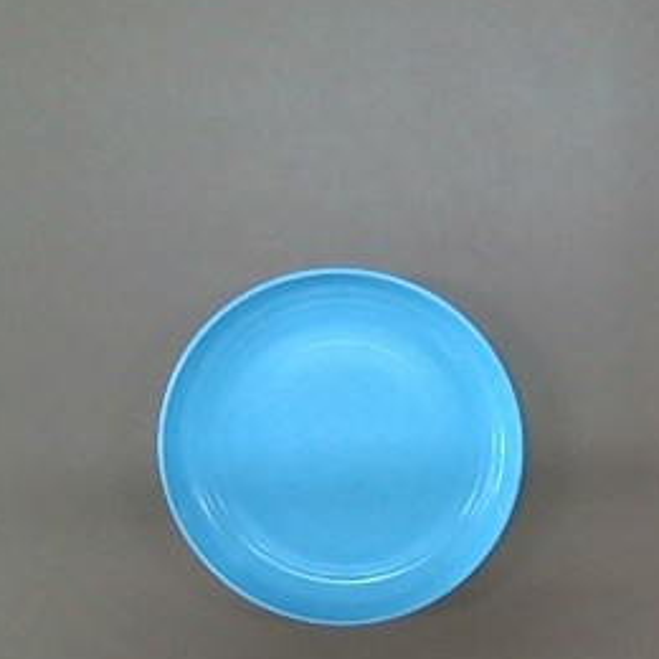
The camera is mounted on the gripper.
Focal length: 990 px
How wide is the blue plate at (338, 444) from the gripper's point of view?
[1] 9.7 centimeters [2] 19.7 centimeters [3] 39.7 centimeters [4] 80.3 centimeters
[2]
